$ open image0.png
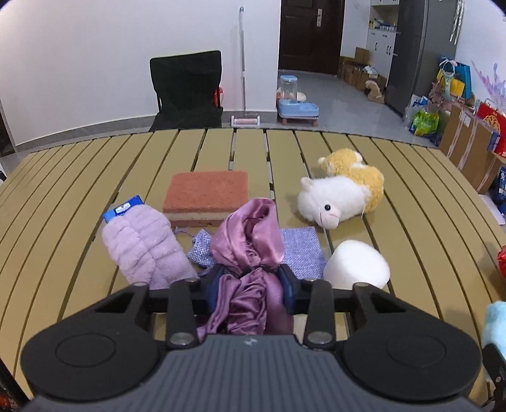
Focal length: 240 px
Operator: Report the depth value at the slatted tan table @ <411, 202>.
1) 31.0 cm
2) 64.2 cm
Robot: 1
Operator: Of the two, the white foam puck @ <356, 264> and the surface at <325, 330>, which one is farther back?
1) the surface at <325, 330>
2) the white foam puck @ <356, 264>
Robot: 2
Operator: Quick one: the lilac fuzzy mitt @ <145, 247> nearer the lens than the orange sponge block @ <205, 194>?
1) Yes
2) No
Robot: 1
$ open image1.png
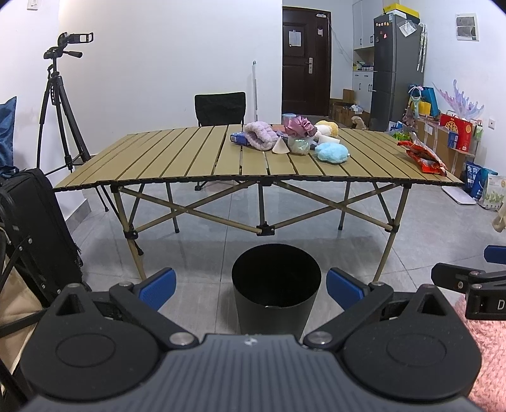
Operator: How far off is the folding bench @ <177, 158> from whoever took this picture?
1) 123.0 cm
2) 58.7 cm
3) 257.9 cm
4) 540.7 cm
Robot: 2
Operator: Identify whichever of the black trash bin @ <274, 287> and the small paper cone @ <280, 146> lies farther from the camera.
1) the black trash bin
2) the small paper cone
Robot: 1
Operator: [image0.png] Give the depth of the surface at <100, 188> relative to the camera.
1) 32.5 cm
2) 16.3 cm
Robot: 1
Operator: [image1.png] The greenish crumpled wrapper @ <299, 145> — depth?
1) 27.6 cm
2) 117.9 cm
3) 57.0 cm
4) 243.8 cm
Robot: 3
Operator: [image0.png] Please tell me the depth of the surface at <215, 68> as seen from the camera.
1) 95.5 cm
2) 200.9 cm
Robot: 1
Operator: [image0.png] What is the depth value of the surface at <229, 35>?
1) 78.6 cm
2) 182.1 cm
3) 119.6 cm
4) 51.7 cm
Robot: 3
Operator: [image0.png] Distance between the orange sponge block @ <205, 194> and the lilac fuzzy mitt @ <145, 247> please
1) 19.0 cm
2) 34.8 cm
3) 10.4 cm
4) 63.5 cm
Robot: 3
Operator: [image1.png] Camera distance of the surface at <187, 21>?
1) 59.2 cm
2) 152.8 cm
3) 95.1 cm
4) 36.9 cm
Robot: 2
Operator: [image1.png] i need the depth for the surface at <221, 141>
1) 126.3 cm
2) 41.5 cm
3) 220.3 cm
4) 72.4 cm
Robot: 4
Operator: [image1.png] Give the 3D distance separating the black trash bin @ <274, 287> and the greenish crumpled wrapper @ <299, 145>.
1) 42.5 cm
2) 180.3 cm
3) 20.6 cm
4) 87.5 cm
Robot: 1
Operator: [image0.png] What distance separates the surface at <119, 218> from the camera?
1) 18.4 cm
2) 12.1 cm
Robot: 1
